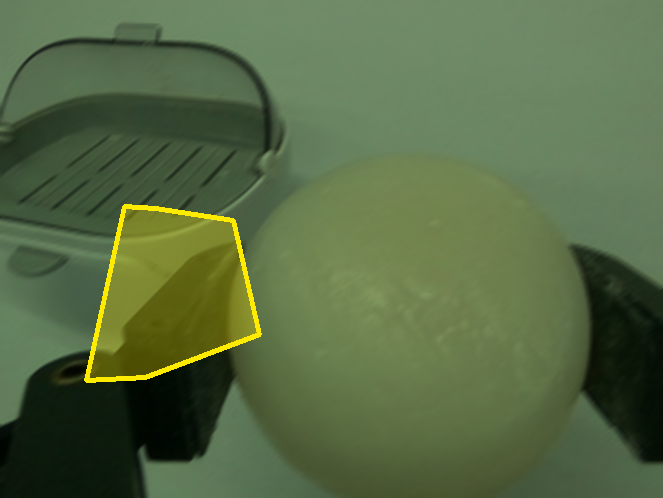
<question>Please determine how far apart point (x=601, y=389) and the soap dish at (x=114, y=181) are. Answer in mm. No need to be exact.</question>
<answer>177 millimeters.</answer>
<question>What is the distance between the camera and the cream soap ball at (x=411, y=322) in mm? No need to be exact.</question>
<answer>68 millimeters.</answer>
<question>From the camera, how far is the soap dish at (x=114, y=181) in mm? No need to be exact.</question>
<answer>182 millimeters.</answer>
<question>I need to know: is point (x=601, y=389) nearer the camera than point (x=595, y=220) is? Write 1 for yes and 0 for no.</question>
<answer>1</answer>
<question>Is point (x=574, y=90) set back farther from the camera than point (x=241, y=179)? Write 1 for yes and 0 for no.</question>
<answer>1</answer>
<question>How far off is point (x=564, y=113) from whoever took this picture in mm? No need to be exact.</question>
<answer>195 millimeters.</answer>
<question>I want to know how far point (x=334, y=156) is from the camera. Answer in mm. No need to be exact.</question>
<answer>212 millimeters.</answer>
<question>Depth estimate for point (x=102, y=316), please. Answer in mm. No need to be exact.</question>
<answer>192 millimeters.</answer>
